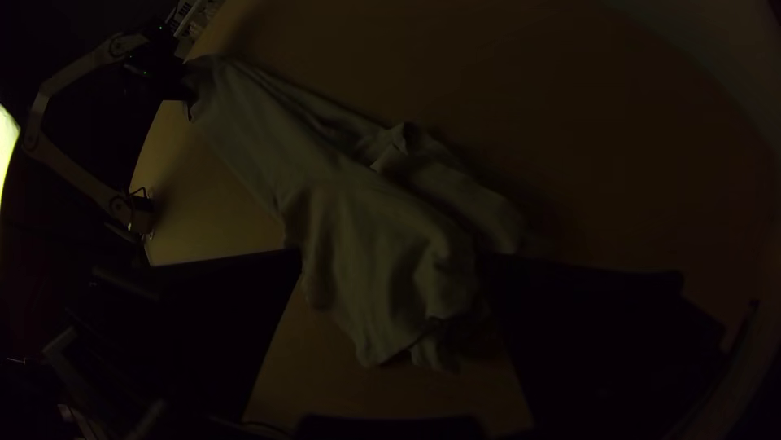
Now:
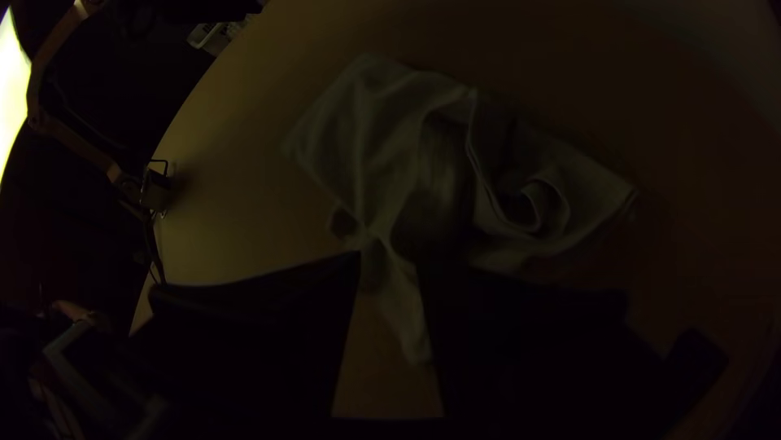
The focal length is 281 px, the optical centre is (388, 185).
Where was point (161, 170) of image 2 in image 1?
[141, 194]
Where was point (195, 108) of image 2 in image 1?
[163, 125]
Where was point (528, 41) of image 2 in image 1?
[467, 44]
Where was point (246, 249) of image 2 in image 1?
hidden
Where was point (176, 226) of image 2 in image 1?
[164, 246]
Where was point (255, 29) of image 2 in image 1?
[209, 37]
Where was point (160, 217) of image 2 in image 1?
[148, 238]
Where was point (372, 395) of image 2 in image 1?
[339, 389]
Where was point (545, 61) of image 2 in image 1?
[484, 68]
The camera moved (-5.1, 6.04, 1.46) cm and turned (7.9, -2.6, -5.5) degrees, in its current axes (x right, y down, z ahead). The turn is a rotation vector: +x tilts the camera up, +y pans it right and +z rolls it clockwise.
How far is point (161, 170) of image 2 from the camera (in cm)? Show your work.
In image 1: (141, 194)
Lens distortion: too large to triangulate
Depth ≈ 50.7 cm
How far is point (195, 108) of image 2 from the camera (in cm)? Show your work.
In image 1: (163, 125)
Lens distortion: too large to triangulate
Depth ≈ 53.7 cm
